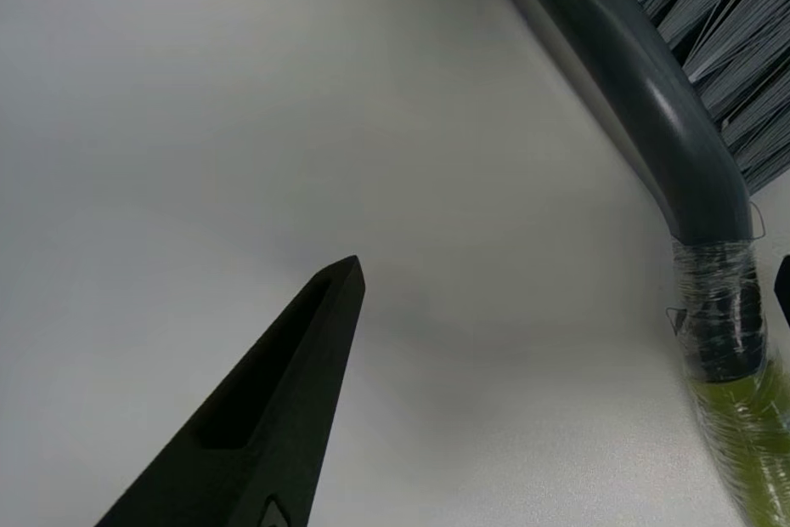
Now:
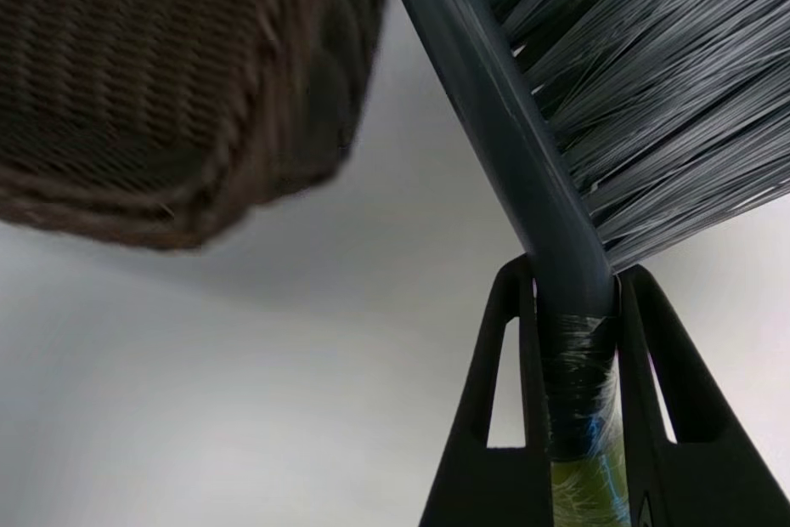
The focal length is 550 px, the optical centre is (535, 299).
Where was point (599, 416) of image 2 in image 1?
moved
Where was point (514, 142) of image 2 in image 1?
moved
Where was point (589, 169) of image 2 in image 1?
moved
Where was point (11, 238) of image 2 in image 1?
out of view
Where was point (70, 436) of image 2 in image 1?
out of view
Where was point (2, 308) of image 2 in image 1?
out of view
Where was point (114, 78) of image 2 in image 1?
out of view
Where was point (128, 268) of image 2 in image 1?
out of view
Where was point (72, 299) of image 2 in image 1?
out of view
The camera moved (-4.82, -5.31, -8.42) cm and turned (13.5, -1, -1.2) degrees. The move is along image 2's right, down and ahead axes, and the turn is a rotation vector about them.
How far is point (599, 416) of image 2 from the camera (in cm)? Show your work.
Same point in image 1: it moved, so can't triangulate
Depth ≈ 11.6 cm
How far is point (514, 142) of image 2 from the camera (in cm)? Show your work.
Same point in image 1: it moved, so can't triangulate
Depth ≈ 10.3 cm
